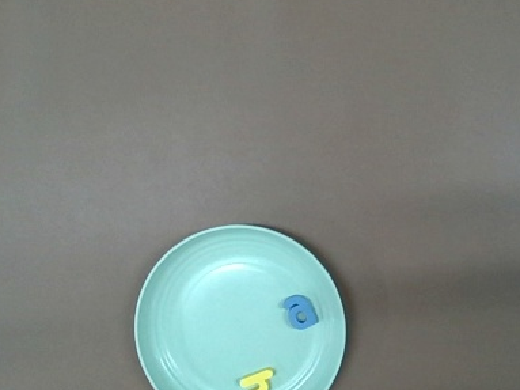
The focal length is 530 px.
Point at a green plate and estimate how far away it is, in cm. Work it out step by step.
Position in the image: (216, 324)
Endpoints: (136, 329), (345, 329)
Apparent size = 345 − 136 = 209 px
Actual size ≈ 19.9 cm
Depth = focal length × actual size ÷ apparent size = 530 × 19.9 ÷ 209 = 50.5 cm
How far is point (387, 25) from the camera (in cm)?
49.6
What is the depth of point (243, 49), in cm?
50.6
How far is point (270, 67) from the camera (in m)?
0.505
